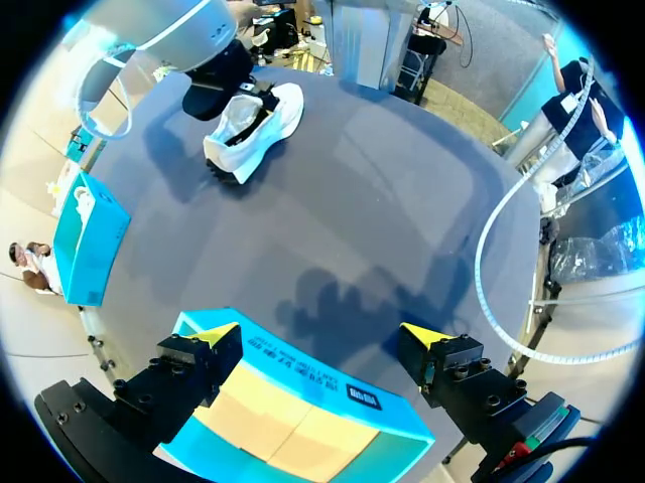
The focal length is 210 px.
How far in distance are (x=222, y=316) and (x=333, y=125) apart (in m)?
0.44

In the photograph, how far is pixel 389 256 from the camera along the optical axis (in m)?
0.36

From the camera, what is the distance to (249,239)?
1.235 ft

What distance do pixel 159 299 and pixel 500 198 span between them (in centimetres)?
82.4

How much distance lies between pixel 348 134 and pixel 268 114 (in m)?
0.18

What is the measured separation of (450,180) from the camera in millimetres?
387

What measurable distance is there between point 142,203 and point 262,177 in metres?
0.36

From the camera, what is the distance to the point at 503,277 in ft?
1.10

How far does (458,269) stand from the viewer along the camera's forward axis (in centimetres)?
34.6

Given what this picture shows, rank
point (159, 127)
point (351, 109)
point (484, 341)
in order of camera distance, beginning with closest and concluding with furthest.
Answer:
point (484, 341), point (351, 109), point (159, 127)

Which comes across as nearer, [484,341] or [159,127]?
[484,341]

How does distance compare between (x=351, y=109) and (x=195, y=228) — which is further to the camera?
(x=351, y=109)

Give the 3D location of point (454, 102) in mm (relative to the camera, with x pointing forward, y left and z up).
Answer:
(1408, -1295, 1407)

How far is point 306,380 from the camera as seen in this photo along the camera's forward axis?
0.751 feet

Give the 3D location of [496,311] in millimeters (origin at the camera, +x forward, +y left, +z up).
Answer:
(320, -370, -137)

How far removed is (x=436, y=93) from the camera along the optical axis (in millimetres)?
1438

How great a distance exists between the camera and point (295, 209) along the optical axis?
15.18 inches
